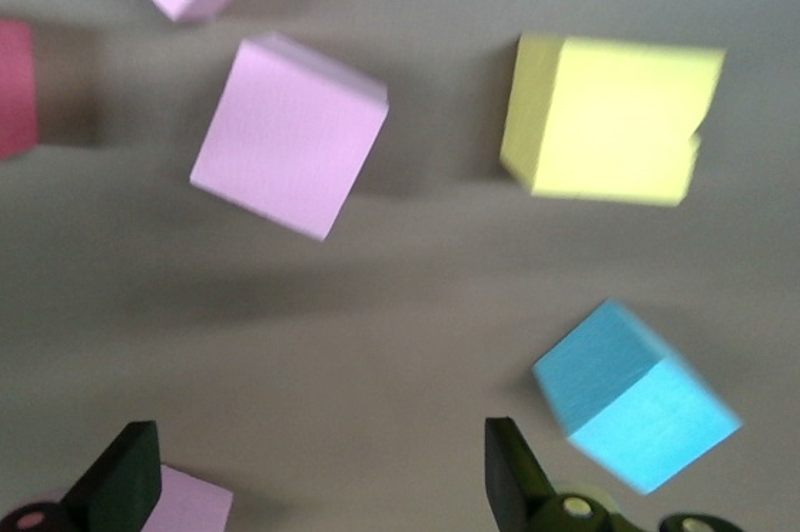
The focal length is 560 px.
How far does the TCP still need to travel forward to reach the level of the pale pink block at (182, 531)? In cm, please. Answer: about 14.6 centimetres
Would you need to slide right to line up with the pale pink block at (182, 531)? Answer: no
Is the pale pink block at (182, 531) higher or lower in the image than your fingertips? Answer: lower
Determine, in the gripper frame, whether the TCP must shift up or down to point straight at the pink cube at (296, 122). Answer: up
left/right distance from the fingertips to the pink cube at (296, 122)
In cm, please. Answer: 1.2 centimetres to the left
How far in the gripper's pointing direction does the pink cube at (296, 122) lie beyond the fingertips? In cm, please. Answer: about 5.5 centimetres
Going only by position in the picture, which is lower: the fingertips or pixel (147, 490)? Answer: pixel (147, 490)
